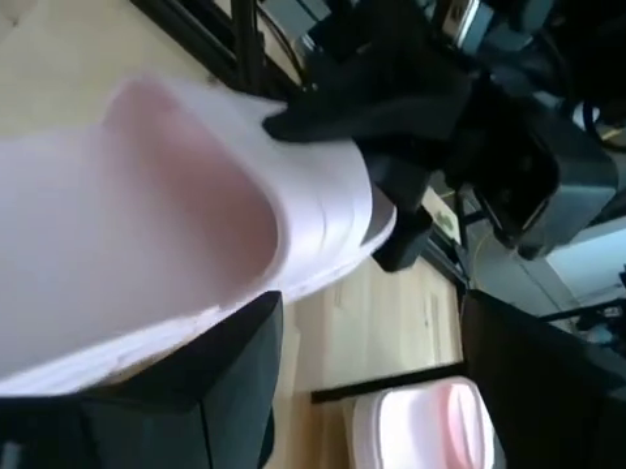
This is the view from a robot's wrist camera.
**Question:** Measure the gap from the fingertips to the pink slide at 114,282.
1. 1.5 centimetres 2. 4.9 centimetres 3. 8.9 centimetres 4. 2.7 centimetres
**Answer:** 3

